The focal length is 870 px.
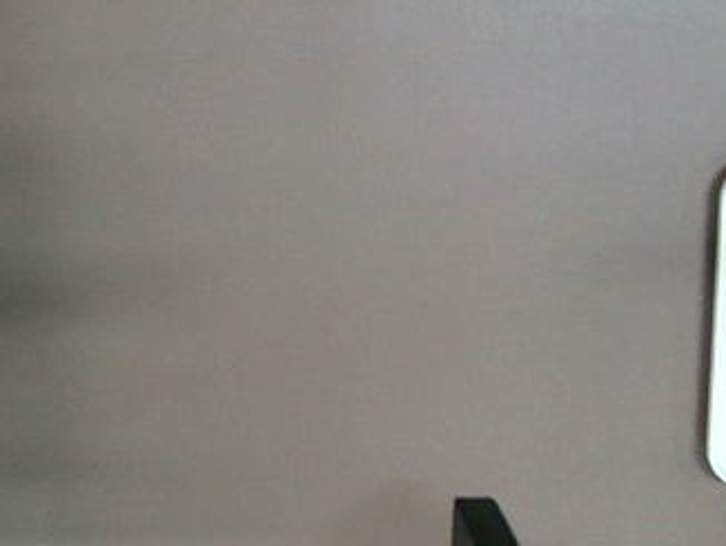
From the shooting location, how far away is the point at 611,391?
0.66 meters

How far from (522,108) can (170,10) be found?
24.6cm

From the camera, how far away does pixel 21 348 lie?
24.03 inches

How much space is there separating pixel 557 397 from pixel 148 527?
0.32 meters

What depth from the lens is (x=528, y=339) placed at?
64.5 centimetres

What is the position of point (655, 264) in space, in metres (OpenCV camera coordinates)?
(0.208, -0.008, 0.637)

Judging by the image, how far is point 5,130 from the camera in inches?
22.10

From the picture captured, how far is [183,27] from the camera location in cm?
55.5

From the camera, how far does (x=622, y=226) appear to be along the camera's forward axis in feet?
2.05

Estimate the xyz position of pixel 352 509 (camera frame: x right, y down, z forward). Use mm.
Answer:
(-9, 178, 674)

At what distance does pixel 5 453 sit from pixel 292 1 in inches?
15.40

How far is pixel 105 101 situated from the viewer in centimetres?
56.3

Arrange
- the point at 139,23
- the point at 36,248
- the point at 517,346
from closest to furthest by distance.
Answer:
the point at 139,23 < the point at 36,248 < the point at 517,346

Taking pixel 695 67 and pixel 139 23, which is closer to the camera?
pixel 139 23

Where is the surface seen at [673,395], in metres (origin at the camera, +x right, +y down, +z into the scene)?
(0.229, 0.089, 0.671)

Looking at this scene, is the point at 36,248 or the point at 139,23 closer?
the point at 139,23

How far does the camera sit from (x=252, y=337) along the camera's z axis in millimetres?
625

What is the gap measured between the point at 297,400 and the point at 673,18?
37.2cm

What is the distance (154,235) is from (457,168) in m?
0.21

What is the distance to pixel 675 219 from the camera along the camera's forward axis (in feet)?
2.06

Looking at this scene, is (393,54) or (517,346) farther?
(517,346)

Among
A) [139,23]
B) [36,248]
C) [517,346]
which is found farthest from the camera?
[517,346]

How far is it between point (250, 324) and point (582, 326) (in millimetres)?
240
